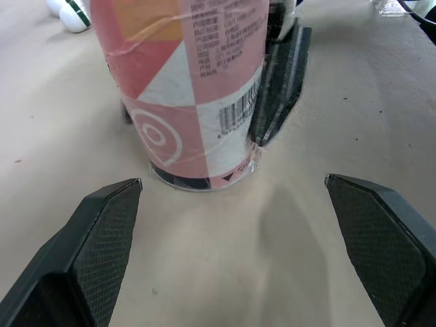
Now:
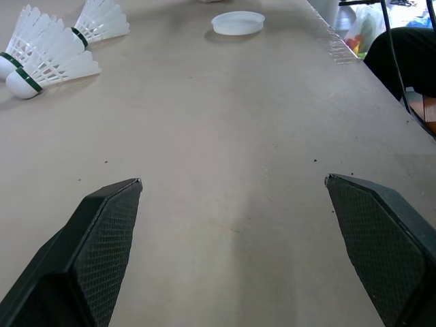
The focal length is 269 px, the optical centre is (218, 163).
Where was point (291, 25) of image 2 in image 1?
out of view
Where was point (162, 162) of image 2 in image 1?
hidden
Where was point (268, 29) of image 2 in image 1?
out of view
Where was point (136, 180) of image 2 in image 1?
on the gripper
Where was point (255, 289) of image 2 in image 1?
[315, 187]
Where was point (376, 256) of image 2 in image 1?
on the gripper
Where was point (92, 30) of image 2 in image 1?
out of view
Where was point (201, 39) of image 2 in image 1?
out of view
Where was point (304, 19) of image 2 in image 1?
out of view
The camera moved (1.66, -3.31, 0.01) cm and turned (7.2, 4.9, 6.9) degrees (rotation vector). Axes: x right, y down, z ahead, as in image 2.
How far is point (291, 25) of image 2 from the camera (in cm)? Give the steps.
Match in image 1: out of view, so can't triangulate
Depth ≈ 33.4 cm
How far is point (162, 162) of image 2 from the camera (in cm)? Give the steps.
Match in image 1: hidden, so can't triangulate
Depth ≈ 17.3 cm
